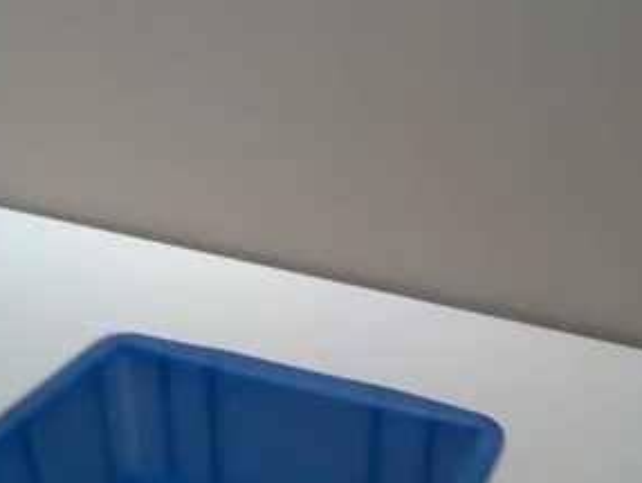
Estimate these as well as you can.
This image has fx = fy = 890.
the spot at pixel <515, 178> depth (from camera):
53 cm.
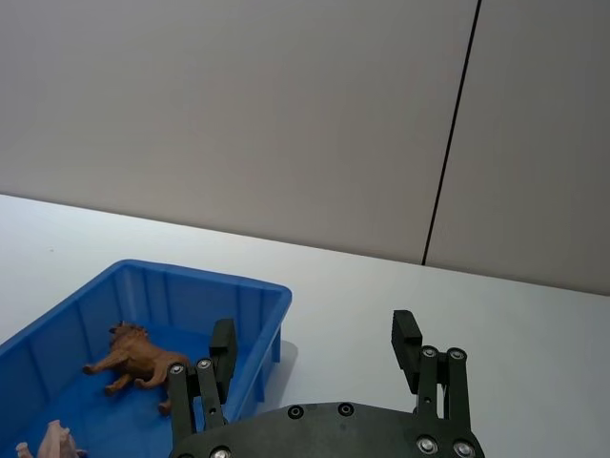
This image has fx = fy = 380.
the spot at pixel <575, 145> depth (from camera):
43 cm.
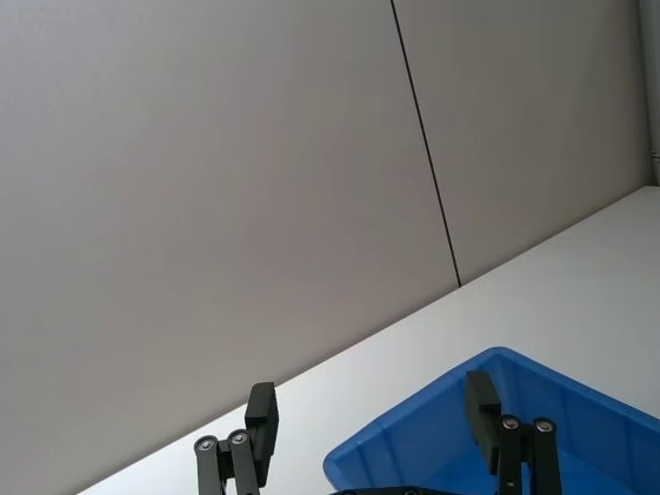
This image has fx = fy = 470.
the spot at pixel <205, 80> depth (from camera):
46 cm.
